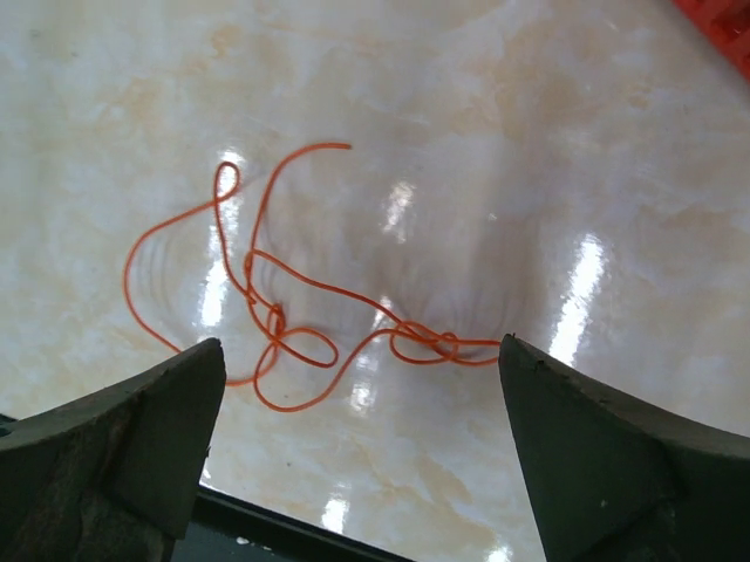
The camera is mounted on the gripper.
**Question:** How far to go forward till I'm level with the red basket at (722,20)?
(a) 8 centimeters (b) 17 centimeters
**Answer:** a

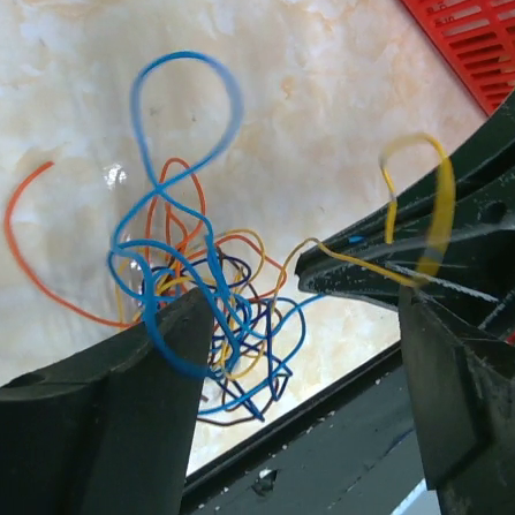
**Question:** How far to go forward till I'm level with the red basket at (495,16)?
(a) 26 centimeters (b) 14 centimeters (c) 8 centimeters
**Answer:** a

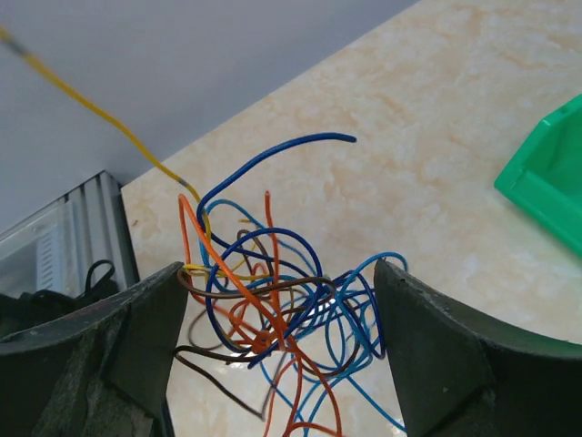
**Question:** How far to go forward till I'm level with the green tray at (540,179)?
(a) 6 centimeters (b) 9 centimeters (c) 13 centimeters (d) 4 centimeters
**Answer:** c

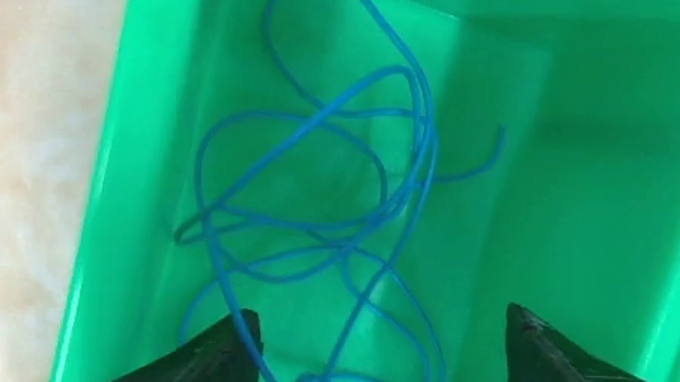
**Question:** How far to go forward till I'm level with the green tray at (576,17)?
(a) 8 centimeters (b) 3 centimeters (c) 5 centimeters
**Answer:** c

